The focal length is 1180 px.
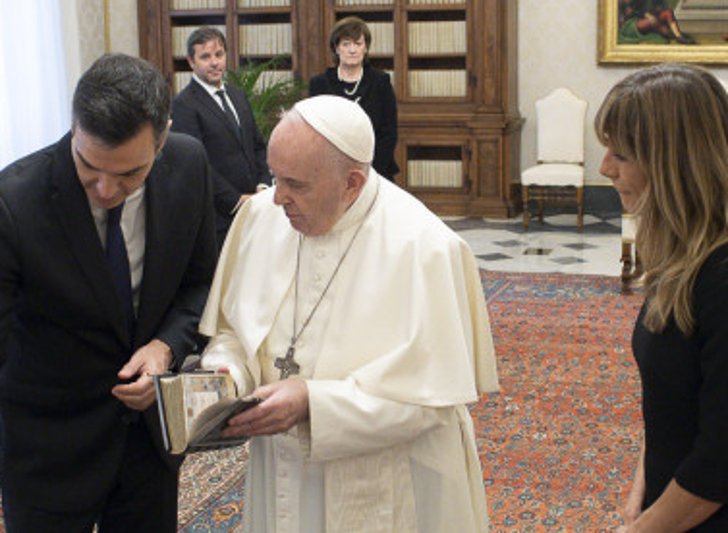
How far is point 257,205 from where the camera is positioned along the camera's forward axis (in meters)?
2.58

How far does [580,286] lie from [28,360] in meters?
6.67

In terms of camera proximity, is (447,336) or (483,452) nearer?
(447,336)

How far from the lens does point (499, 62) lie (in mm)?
11531

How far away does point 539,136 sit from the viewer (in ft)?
38.5

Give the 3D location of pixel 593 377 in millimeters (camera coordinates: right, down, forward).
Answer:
(1271, 613, 6495)

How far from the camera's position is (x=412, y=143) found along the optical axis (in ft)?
39.3

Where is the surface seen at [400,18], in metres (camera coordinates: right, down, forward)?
(0.37, -2.51, 11.85)

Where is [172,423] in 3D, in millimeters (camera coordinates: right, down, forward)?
(-338, 279, 2115)

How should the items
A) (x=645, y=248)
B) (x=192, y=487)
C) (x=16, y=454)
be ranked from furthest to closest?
(x=192, y=487) > (x=16, y=454) > (x=645, y=248)

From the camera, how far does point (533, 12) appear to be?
39.3 ft

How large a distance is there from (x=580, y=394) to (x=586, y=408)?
0.23 metres

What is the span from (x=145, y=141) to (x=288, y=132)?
0.27 m

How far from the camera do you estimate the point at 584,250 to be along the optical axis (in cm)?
1025

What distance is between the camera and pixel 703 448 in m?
1.97

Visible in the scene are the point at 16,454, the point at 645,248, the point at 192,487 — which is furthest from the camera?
the point at 192,487

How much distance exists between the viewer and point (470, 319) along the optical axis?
8.20ft

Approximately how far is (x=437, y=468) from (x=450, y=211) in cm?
959

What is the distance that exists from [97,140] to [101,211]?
288 mm

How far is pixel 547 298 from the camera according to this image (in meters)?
8.36

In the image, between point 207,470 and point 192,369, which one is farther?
point 207,470

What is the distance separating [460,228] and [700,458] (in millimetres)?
9472
